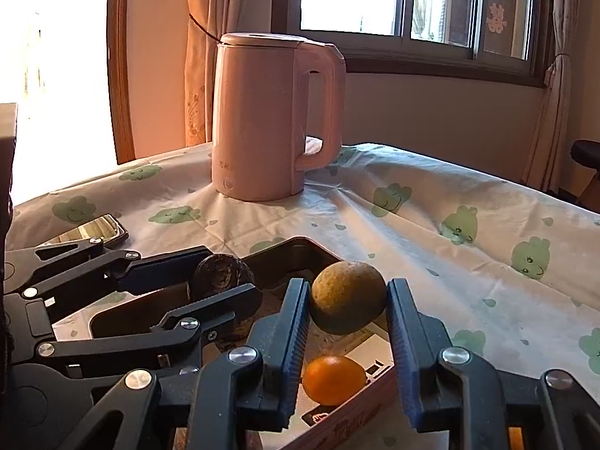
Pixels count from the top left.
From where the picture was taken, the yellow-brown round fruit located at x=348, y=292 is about 106mm away.
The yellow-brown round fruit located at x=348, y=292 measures 24mm across.
